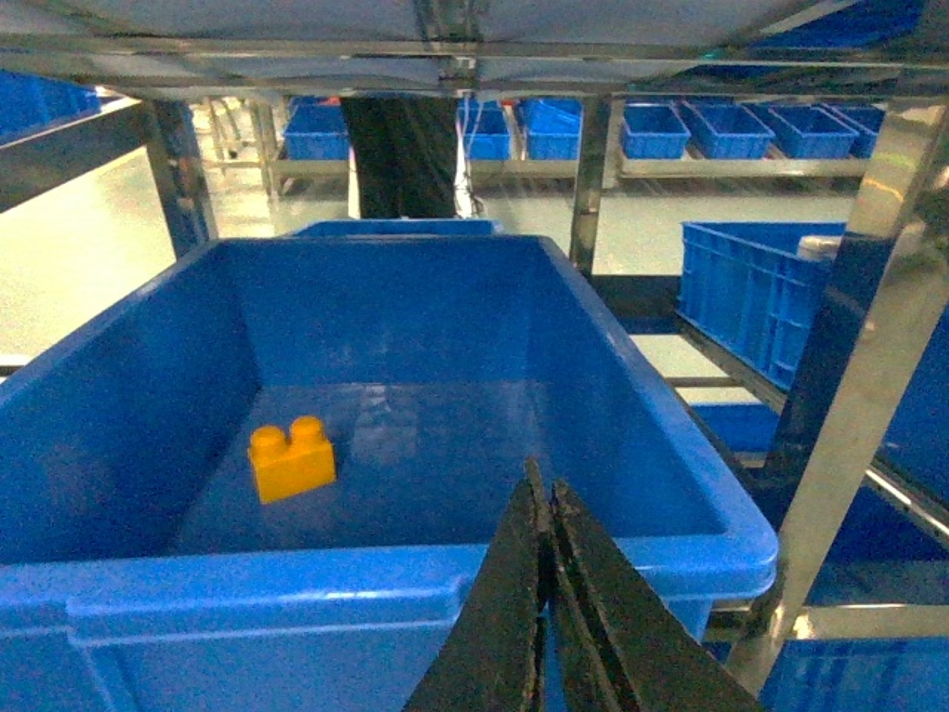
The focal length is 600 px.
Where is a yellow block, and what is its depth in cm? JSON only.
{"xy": [298, 466], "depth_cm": 49.5}
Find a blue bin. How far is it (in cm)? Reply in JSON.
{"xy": [226, 585], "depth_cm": 18.9}
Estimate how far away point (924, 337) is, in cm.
29.3
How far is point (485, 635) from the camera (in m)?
0.067
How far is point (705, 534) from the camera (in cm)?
21.5
